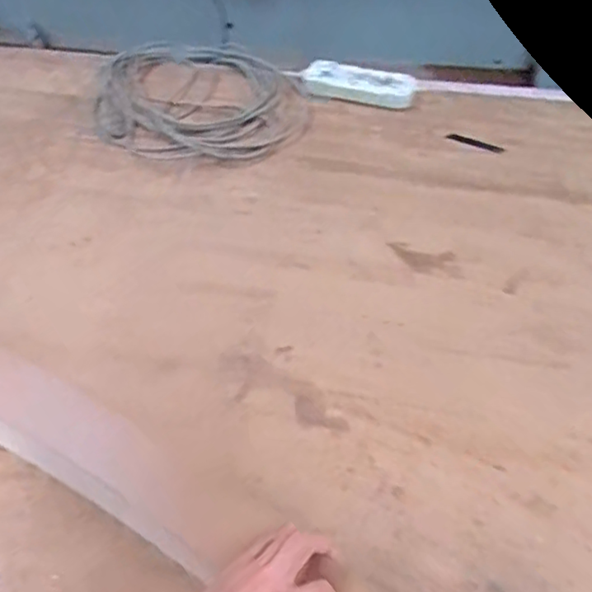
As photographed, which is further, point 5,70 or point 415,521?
point 5,70

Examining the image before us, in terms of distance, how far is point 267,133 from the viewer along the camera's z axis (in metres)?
1.017

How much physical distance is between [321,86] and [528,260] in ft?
1.648

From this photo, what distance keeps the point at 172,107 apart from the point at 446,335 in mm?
636

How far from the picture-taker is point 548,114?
3.415 feet

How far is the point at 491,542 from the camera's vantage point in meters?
0.580

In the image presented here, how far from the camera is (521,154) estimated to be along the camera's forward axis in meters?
0.975

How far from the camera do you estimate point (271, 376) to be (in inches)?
27.50

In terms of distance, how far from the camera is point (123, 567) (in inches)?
22.31

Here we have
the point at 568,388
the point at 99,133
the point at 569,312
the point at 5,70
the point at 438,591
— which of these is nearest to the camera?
the point at 438,591

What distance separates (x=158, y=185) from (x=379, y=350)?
478 millimetres

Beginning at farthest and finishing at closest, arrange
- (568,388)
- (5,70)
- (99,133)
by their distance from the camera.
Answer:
(5,70)
(99,133)
(568,388)

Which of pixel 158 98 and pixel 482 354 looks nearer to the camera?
pixel 482 354

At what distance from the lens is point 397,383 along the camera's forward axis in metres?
0.693

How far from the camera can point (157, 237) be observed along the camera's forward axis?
2.872 ft

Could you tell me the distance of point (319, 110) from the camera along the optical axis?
1055 millimetres

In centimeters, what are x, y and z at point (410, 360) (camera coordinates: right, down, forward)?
(13.7, 7.8, 71.2)

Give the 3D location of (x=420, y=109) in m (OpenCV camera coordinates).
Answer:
(0.225, -0.337, 1.072)

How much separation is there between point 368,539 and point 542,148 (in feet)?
2.330

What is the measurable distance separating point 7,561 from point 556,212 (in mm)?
829

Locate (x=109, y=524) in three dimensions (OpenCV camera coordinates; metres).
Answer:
(-0.187, 0.230, 0.597)

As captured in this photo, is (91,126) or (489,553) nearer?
(489,553)

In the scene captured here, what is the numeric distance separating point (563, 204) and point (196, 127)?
60.9 cm
